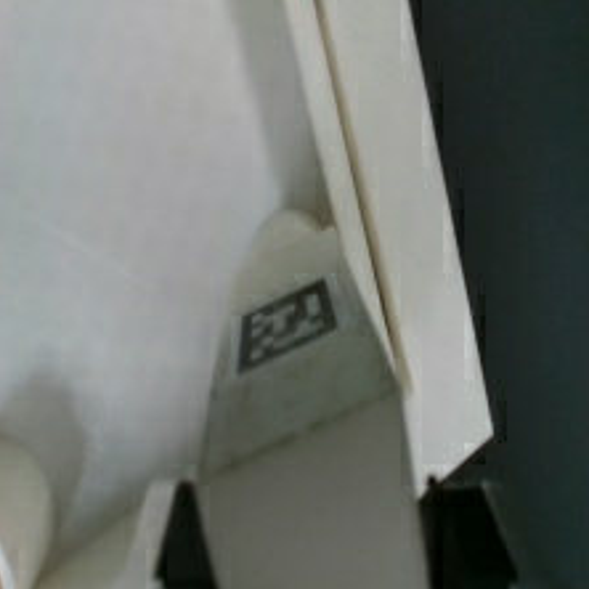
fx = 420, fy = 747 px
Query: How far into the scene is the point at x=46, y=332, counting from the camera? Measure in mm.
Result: 143 millimetres
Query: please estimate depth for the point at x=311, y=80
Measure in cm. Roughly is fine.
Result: 11 centimetres
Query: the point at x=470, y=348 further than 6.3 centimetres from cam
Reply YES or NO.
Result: YES
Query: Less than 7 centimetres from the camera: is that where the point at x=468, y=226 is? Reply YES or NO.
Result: NO
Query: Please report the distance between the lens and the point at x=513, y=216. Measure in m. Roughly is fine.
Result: 0.15 metres
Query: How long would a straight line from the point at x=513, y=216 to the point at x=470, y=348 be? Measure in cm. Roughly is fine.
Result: 4 centimetres
